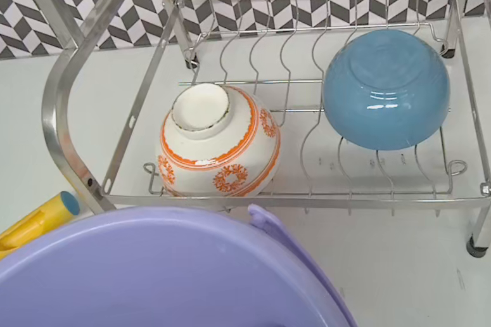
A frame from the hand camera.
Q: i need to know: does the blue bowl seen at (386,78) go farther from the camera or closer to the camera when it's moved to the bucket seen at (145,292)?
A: closer
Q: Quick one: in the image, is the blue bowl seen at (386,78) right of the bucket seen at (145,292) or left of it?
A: right
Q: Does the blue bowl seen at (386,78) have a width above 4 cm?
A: yes
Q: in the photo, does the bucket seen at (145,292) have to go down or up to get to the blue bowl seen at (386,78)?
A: up
